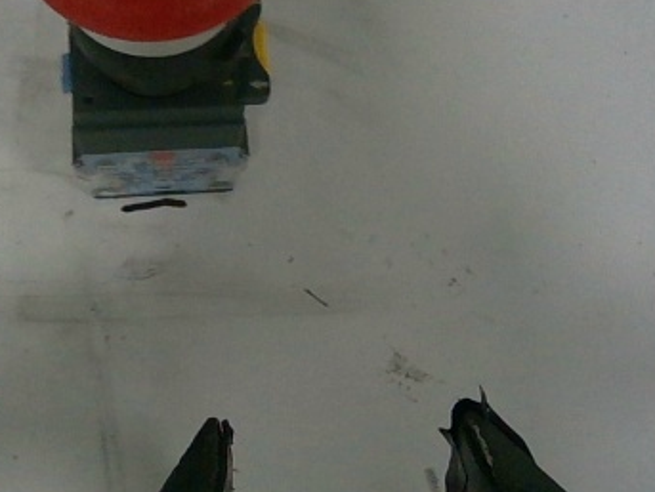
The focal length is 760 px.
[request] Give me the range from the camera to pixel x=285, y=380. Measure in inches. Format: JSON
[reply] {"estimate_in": 6.5}
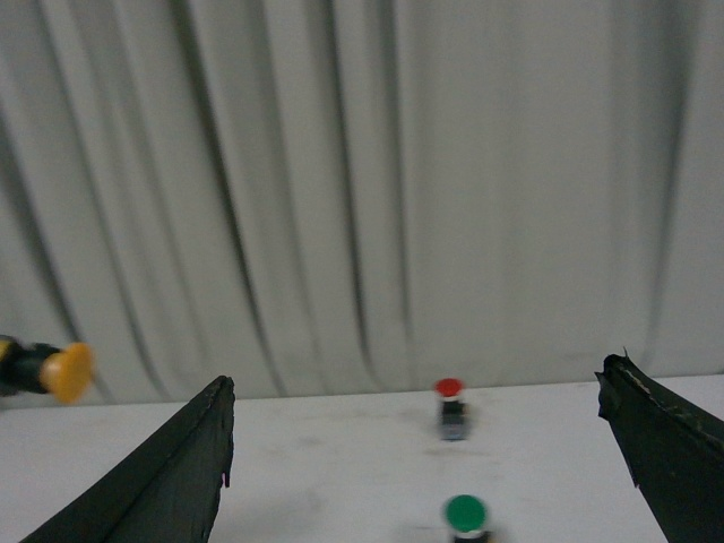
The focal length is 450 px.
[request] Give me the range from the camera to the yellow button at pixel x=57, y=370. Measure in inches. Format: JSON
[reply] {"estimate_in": 10.9}
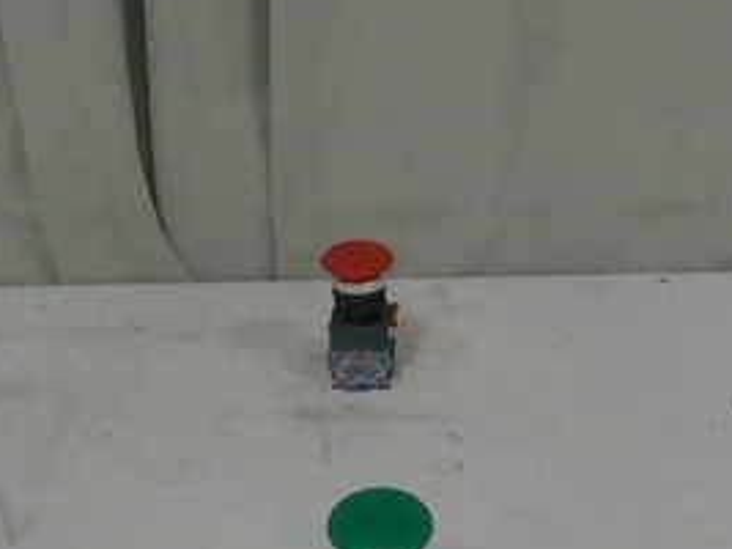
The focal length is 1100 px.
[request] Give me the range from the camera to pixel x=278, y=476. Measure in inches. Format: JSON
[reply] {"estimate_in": 21.2}
